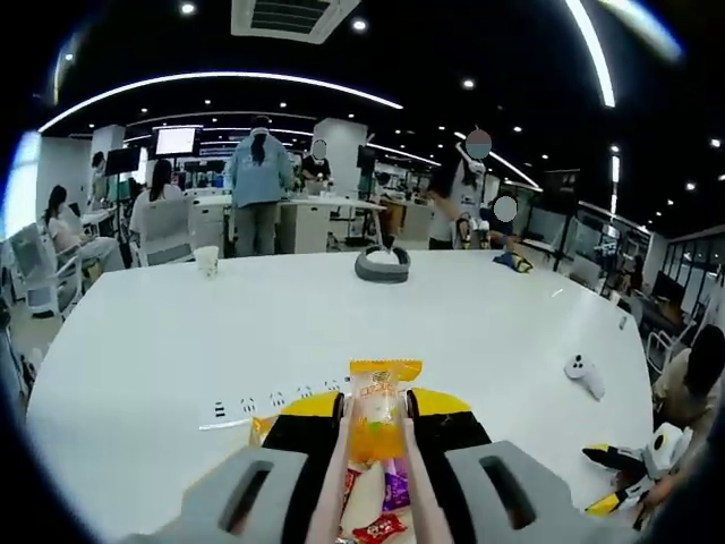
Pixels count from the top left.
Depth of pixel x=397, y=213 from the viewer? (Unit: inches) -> Estimated at 176.0 inches.
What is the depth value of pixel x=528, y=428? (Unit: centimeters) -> Roughly 25.8 centimeters.
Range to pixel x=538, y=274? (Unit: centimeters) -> It's roughly 115.1 centimeters from the lens.
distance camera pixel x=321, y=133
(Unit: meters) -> Close to 4.716 meters.
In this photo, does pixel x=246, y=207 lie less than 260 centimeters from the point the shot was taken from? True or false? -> true
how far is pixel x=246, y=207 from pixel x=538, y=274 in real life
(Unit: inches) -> 82.1 inches
